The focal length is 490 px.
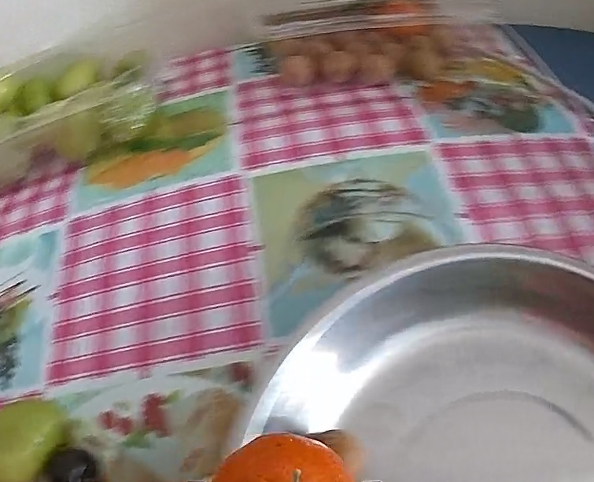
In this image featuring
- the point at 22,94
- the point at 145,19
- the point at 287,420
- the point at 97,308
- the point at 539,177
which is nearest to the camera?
the point at 287,420

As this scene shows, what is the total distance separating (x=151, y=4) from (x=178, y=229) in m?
0.260

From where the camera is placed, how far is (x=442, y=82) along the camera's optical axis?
0.368 meters

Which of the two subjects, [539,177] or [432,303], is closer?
[432,303]

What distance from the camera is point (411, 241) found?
0.868 feet

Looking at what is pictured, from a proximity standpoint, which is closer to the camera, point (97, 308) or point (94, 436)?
point (94, 436)

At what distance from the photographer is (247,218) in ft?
0.943

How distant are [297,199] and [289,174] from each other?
0.073ft

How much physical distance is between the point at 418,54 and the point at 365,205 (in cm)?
16.2

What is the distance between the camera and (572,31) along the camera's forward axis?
0.442m

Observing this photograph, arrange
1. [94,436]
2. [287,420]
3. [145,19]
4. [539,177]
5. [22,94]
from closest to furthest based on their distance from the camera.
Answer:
[287,420] → [94,436] → [539,177] → [22,94] → [145,19]

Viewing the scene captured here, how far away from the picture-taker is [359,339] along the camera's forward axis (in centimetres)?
20.9

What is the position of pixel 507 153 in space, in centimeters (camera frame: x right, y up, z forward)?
(14.0, 6.6, 30.2)

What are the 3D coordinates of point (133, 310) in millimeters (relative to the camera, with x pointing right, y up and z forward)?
(-91, -36, 257)

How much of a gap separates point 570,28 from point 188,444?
0.550 metres

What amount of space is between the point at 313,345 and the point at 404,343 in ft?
0.160

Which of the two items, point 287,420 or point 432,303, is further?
point 432,303

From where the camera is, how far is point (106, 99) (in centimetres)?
30.7

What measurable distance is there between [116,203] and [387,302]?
0.198 m

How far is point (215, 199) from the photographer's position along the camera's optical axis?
0.987 feet

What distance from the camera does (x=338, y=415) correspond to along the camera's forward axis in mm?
201

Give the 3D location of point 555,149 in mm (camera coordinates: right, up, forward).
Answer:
(179, 75, 304)

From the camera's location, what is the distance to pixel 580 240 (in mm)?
256
